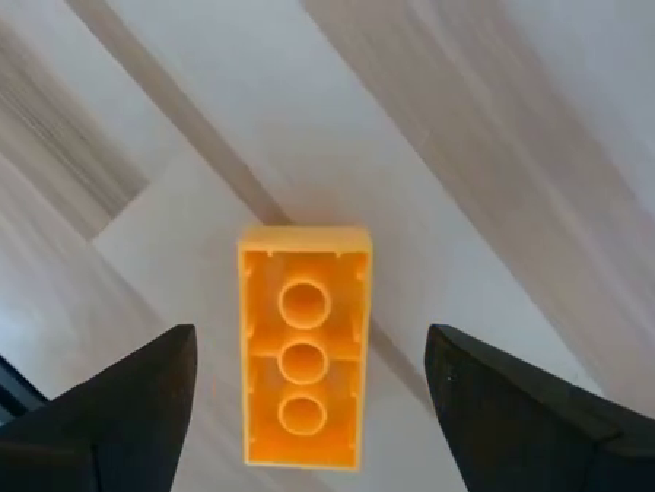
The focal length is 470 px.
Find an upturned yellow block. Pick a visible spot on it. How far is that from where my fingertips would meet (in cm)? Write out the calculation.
Where the fingertips would meet: pixel (315, 345), depth ≈ 10.9 cm
Upturned yellow block: pixel (302, 367), depth ≈ 11.5 cm
Forward = object depth − fingertip depth = 11.5 − 10.9 = 0.6 cm
Right of the fingertips ≈ -0.3 cm
Down from the fingertips ≈ 0.6 cm
Total distance = √(forward² + right² + down²) = √(0.6² + (-0.3)² + 0.6²) = 0.9 cm
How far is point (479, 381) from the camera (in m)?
0.083
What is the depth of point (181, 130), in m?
0.125
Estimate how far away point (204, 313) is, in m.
0.142
